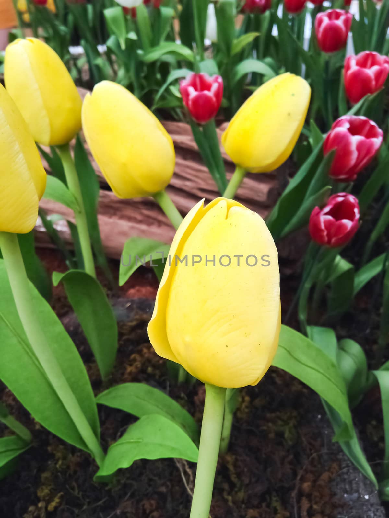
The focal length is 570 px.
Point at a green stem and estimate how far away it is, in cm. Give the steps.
Pixel: (81, 212)
Edge pixels: (64, 145), (93, 276)
Size in pixels = √((93 - 64)² + (276 - 145)²) = 134 px
Actual size ≈ 8.9 cm
Depth = focal length × actual size / size in pixels = 570 × 8.9 / 134 = 37.9 cm
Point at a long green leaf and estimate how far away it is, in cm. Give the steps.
Pixel: (312, 370)
Edge pixels: (280, 332), (352, 430)
Size in pixels = √((352 - 280)² + (430 - 332)²) = 122 px
Actual size ≈ 6.4 cm
Depth = focal length × actual size / size in pixels = 570 × 6.4 / 122 = 29.9 cm
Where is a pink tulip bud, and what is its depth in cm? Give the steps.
Pixel: (351, 146)
Edge pixels: (336, 180), (364, 117)
Size in pixels = √((364 - 336)² + (180 - 117)²) = 69 px
Actual size ≈ 4.2 cm
Depth = focal length × actual size / size in pixels = 570 × 4.2 / 69 = 34.7 cm
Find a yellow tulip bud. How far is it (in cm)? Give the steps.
Pixel: (219, 296)
Edge pixels: (216, 384), (224, 198)
Size in pixels = √((224 - 216)² + (384 - 198)²) = 186 px
Actual size ≈ 7.0 cm
Depth = focal length × actual size / size in pixels = 570 × 7.0 / 186 = 21.5 cm
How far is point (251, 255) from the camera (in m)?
0.207
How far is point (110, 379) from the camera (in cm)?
39.5
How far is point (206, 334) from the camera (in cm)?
21.5
